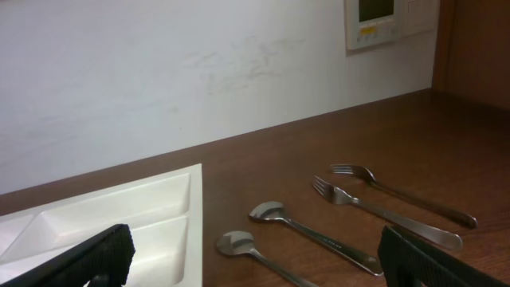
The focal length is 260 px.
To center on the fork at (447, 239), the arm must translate right.
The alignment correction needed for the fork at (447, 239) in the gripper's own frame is 21 cm to the right and 14 cm down.
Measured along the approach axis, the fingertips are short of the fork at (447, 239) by 14 cm.
